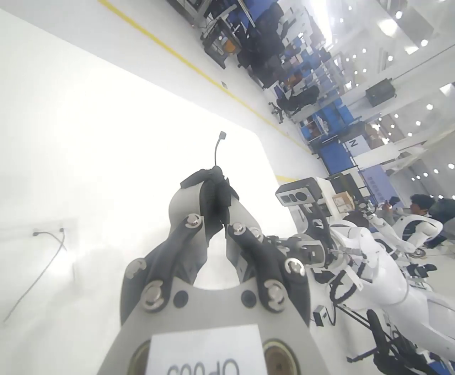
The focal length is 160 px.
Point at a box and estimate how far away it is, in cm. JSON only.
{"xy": [343, 201], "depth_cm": 212.6}
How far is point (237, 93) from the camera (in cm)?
289.1
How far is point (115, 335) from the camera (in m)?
0.215
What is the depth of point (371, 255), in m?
0.290
